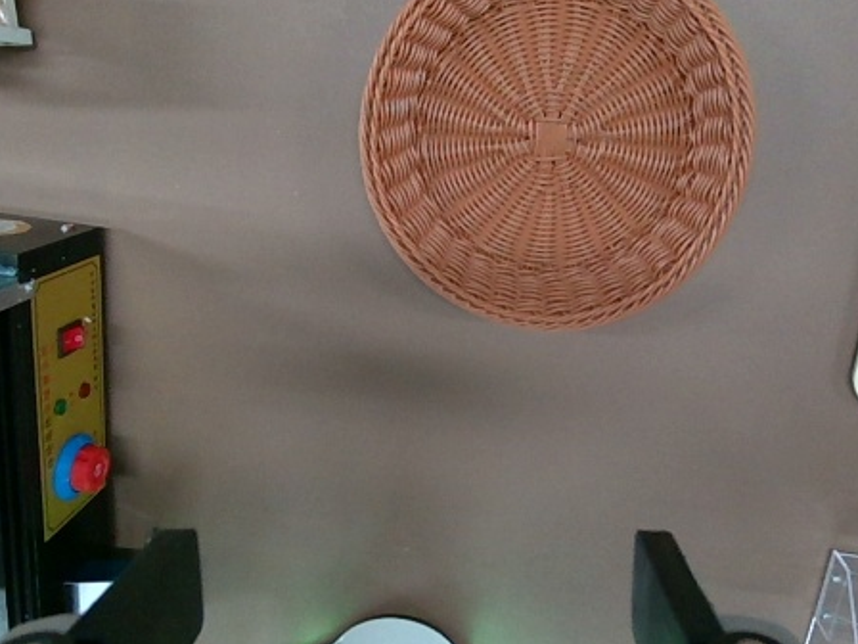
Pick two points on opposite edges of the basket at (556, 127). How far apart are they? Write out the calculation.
Real size ~ 28.9 cm
Edges: (361, 129), (751, 129)
Size in pixels = 751 - 361 = 390 px
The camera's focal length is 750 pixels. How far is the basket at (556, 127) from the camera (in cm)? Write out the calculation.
Distance = focal length * real size / size in pixels = 750 * 28.9 / 390 = 55.6 cm
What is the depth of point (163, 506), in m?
0.737
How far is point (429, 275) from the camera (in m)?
0.595
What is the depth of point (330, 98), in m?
0.614
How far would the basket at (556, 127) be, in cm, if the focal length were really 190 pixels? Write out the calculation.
Distance = focal length * real size / size in pixels = 190 * 28.9 / 390 = 14.1 cm
